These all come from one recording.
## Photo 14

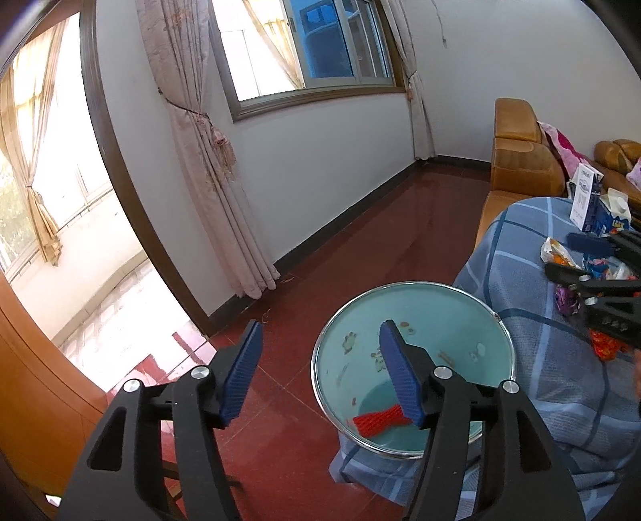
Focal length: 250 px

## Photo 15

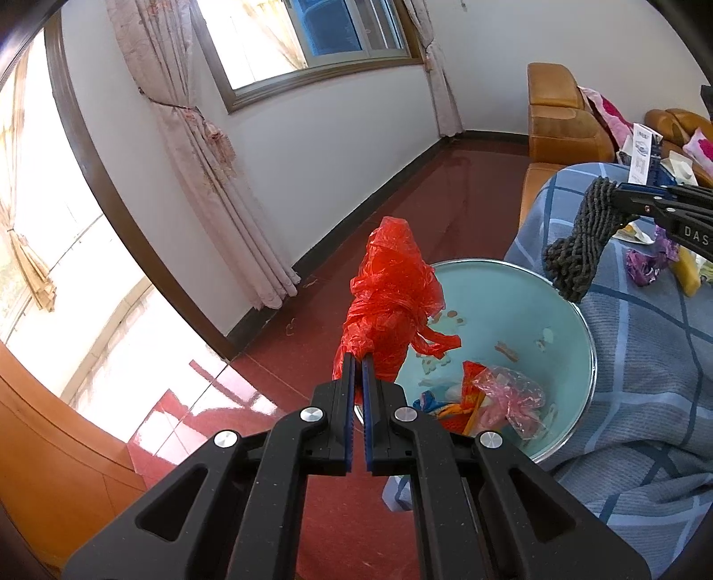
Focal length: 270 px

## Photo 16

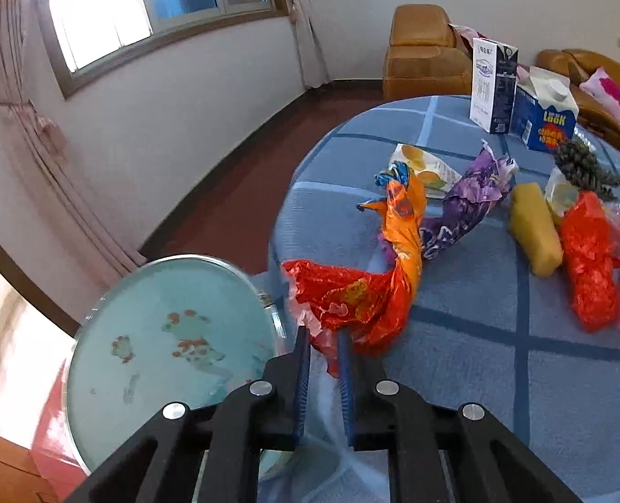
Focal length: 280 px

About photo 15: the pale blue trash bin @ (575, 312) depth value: 19.6 cm.
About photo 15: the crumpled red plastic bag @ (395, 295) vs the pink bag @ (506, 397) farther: The pink bag.
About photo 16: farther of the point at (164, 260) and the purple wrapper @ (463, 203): The point at (164, 260).
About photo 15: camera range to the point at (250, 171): 97.2 cm.
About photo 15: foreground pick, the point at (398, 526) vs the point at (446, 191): The point at (398, 526).
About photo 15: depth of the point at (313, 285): 132.8 cm.
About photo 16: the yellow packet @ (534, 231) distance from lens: 15.3 cm.
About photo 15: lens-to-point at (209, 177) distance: 73.4 cm.
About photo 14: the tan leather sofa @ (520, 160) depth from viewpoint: 82.6 cm.
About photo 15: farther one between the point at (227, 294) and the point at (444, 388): The point at (227, 294).
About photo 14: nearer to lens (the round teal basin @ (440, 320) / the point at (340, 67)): The round teal basin @ (440, 320).
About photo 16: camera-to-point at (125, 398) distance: 23.2 cm.
